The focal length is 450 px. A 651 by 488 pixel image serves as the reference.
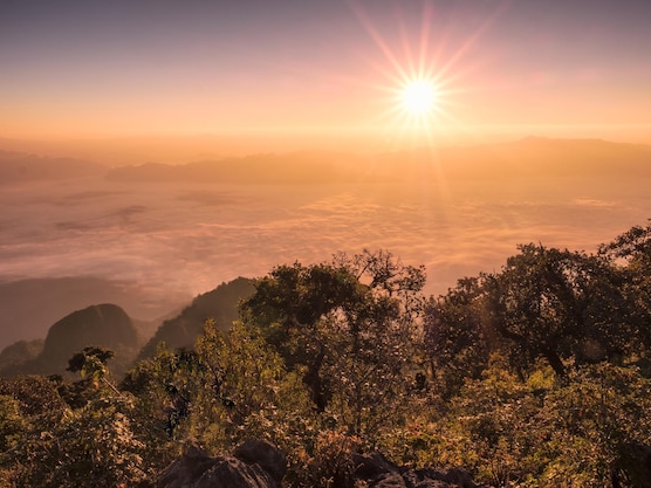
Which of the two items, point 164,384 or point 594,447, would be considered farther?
point 164,384

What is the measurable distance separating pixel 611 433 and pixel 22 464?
606 inches

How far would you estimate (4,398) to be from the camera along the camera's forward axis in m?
33.0

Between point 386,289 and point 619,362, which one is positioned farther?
point 386,289

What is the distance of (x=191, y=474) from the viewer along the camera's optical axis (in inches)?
403

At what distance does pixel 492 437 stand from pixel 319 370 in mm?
16102

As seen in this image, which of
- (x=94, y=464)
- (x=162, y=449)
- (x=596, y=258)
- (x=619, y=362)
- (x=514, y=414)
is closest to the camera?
(x=94, y=464)

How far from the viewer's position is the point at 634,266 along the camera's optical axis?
3849cm

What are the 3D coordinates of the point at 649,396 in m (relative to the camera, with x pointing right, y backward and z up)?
(10.33, -14.74, -4.87)

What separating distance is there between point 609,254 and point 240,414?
3578 cm

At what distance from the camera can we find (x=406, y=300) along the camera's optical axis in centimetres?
4749

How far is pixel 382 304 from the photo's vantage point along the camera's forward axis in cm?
4273

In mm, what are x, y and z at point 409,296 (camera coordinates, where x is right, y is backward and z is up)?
(8883, -48500, -5641)

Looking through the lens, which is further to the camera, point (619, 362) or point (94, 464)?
point (619, 362)

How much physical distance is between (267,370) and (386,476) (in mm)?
9001

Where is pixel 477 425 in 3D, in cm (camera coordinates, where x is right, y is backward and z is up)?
(557, -1682, -668)

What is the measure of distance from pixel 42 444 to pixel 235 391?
873 cm

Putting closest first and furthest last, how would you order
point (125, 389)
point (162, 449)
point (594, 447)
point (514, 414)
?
point (594, 447) → point (162, 449) → point (514, 414) → point (125, 389)

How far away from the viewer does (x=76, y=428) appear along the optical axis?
1041 centimetres

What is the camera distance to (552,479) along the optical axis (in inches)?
472

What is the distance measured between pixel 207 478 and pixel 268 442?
2.50 meters

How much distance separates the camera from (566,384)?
23351 mm

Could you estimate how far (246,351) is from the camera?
20.3 m
